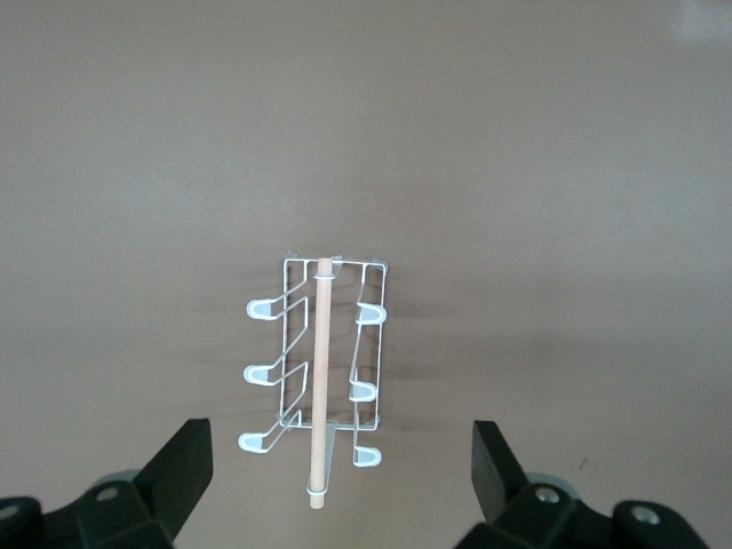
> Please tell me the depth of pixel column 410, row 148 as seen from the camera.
Approximately 57 centimeters.
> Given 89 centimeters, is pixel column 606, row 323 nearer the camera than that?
Yes.
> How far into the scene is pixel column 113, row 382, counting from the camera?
Approximately 60 centimeters.
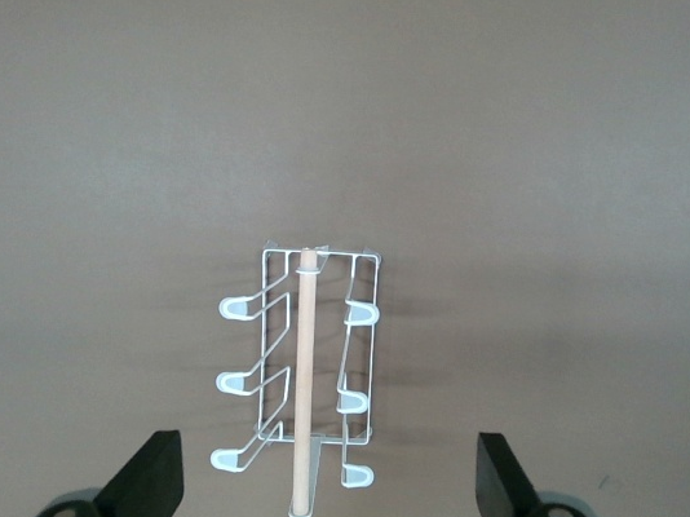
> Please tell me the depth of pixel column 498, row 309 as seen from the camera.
Approximately 58 centimeters.
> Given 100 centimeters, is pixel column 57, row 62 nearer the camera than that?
Yes.
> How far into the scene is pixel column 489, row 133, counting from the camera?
Approximately 57 centimeters.
